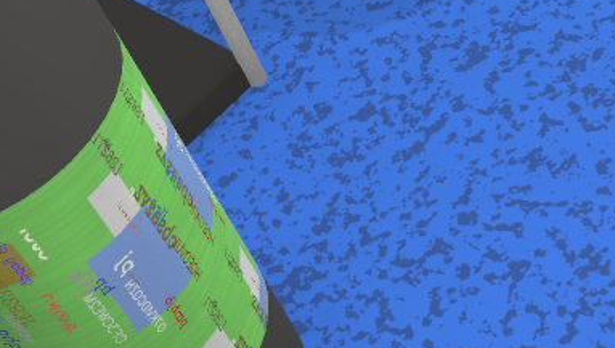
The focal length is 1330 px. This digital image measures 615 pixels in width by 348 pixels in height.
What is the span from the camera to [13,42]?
323 millimetres

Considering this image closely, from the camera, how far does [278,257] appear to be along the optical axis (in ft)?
1.686

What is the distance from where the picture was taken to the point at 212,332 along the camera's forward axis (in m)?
0.413

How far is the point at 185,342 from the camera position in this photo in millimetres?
405

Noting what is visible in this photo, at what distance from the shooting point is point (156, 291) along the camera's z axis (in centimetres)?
38.8
